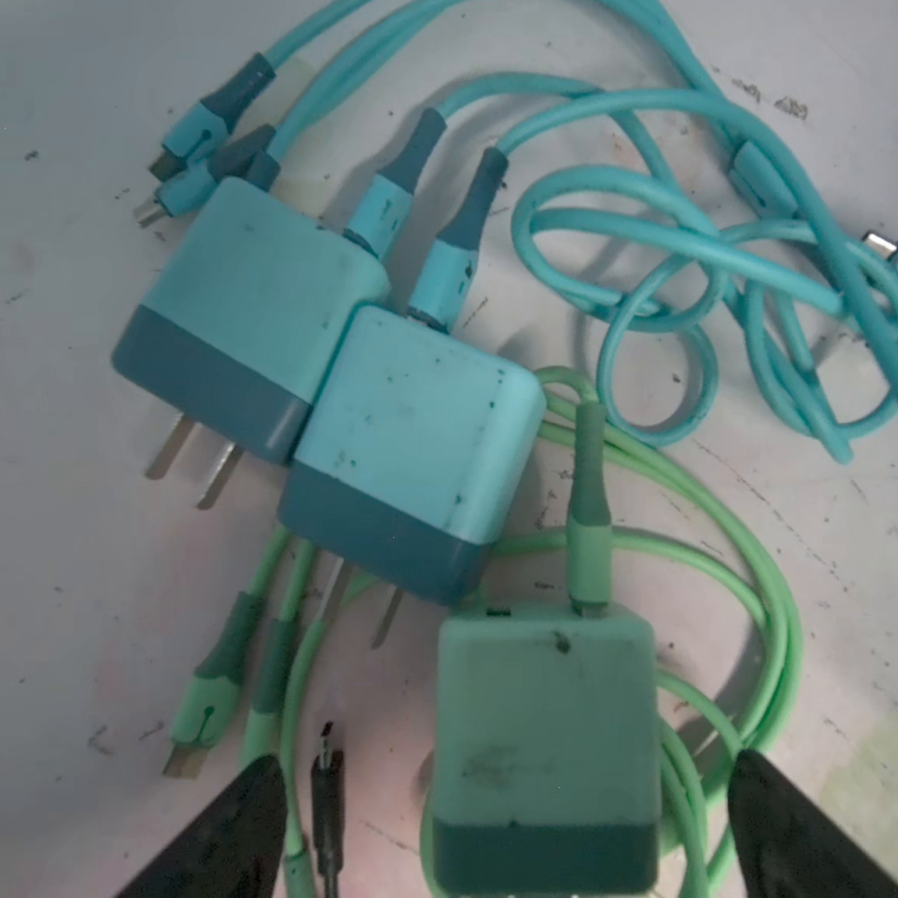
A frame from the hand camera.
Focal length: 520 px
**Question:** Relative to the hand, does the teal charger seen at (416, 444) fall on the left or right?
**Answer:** Left.

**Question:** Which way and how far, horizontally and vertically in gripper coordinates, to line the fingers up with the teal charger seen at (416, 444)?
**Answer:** 1.5 cm left, then 4.8 cm up.

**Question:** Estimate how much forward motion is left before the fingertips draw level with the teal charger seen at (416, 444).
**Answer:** 2.9 cm.

